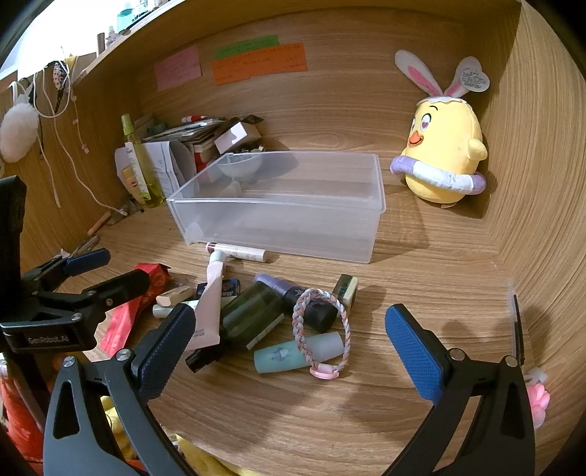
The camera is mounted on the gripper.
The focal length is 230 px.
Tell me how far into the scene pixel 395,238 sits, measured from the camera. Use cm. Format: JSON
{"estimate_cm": 26.8}
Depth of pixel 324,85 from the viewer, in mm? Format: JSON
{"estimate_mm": 353}
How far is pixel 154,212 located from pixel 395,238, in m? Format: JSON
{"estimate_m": 0.448}
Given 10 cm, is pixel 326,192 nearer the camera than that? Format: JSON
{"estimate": false}
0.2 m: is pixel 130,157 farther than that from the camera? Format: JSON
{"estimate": true}
